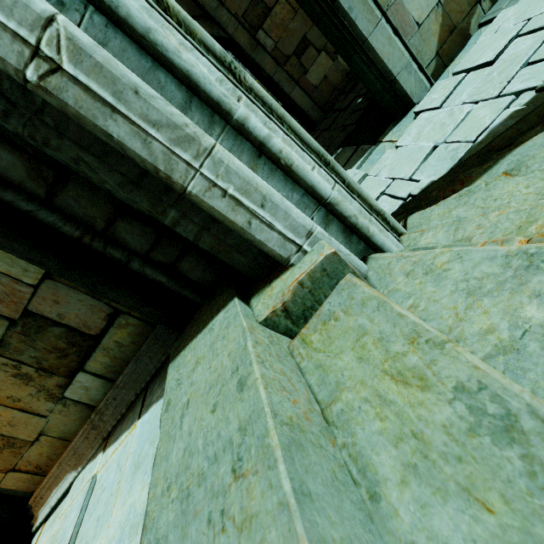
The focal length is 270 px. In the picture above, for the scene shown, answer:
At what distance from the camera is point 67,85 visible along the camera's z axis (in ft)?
3.46

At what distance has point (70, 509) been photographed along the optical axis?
103 inches

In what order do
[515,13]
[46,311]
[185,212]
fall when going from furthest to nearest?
[515,13], [46,311], [185,212]

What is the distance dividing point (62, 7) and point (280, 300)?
1571mm

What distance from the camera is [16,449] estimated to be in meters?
3.15

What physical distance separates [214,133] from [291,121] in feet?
2.10

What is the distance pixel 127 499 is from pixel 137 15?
8.74 ft

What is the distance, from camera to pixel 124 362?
9.76ft

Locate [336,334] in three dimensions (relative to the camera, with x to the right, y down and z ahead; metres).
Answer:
(0.29, 0.29, 1.24)

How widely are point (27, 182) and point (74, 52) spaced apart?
3.16ft

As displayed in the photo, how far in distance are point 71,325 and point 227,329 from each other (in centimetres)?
210

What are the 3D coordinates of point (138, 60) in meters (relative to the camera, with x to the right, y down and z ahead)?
(-0.59, -0.94, 1.21)

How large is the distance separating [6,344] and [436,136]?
641 cm

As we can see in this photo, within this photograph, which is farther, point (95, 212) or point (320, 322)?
point (95, 212)

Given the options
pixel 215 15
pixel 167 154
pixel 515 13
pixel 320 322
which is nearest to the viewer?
pixel 167 154

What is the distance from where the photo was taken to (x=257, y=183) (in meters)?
1.34

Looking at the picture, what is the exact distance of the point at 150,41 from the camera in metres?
1.16

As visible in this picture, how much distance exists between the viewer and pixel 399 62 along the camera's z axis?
5414 mm

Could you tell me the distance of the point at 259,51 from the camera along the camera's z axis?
963 cm

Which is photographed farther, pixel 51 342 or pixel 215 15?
pixel 215 15

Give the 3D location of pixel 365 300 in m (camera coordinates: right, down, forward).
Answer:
(0.42, 0.13, 1.21)

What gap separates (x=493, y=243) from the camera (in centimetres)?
138

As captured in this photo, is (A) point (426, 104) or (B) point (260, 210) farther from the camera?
(A) point (426, 104)
